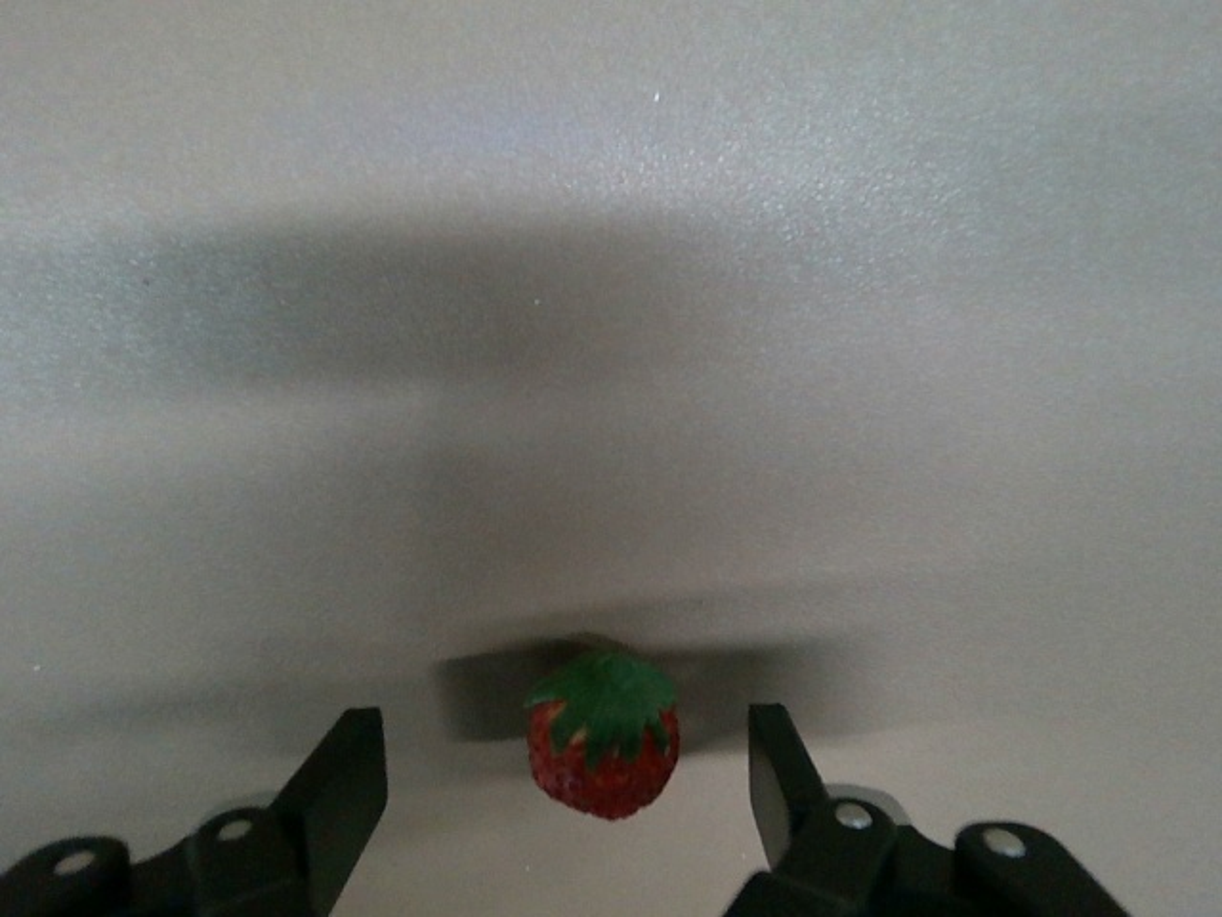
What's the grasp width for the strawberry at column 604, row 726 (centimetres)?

3.0 cm.

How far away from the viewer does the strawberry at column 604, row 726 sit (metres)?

0.146 m.

